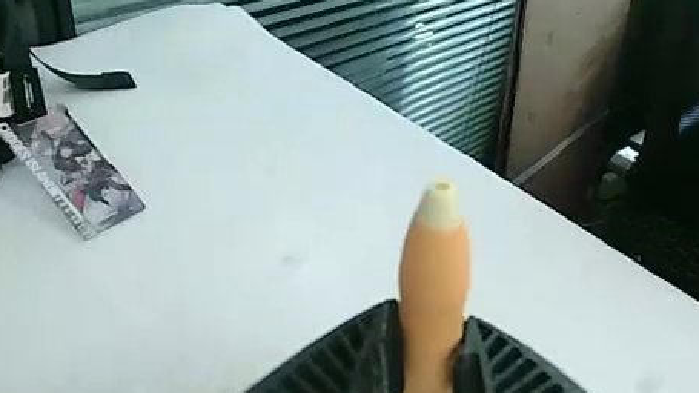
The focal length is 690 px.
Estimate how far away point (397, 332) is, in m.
0.129
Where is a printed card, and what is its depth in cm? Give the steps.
Pixel: (72, 166)
Opposite edges: (34, 123), (117, 224)
Size in pixels = √((117 - 34)² + (224 - 123)²) = 131 px
Actual size ≈ 9.4 cm
Distance = focal length · actual size / size in pixels = 690 · 9.4 / 131 = 49.5 cm
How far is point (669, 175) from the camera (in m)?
0.716
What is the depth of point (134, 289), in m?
0.454
